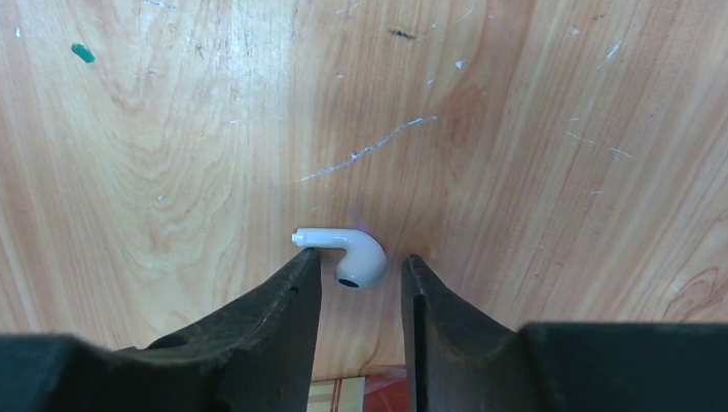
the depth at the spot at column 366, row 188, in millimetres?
around 138 mm

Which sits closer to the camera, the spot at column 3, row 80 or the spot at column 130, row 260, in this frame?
the spot at column 3, row 80

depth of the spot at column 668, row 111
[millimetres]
around 121 mm

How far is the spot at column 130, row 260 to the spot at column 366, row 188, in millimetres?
around 89 mm

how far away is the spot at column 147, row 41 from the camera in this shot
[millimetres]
around 121 mm

